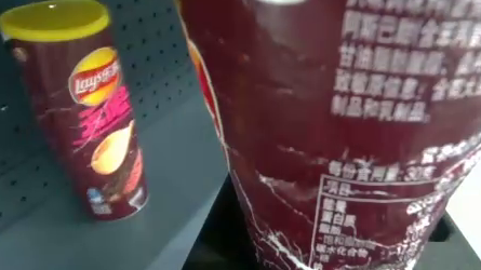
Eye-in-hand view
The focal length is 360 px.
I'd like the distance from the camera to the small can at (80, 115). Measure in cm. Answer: 28.2 centimetres
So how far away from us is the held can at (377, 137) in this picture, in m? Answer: 0.045 metres
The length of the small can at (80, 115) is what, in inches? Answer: 7.9 inches
